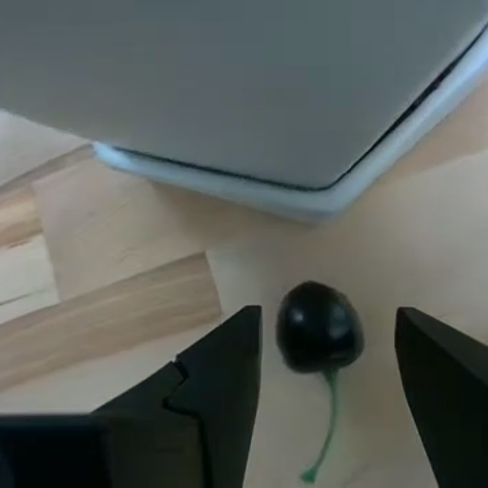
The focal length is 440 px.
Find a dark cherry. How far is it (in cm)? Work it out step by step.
Location: (320, 338)
Opposite edges: (319, 283), (319, 370)
Size in pixels = 370 - 283 = 87 px
Actual size ≈ 2.4 cm
Distance = focal length × actual size / size in pixels = 440 × 2.4 / 87 = 12.1 cm
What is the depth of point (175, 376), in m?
0.069
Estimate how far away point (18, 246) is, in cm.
16.1
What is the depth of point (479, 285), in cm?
14.5
